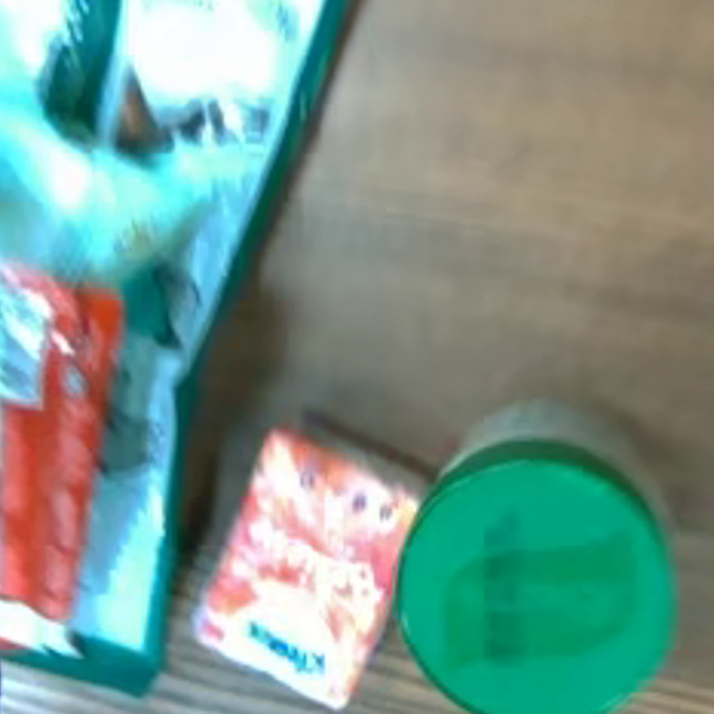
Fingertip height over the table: 22 centimetres
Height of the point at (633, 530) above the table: 8 centimetres
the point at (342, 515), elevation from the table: 3 centimetres
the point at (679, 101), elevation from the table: 0 centimetres
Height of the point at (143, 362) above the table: 2 centimetres
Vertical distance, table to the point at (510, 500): 8 centimetres
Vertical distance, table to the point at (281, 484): 3 centimetres
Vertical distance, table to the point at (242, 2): 2 centimetres
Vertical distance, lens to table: 31 centimetres
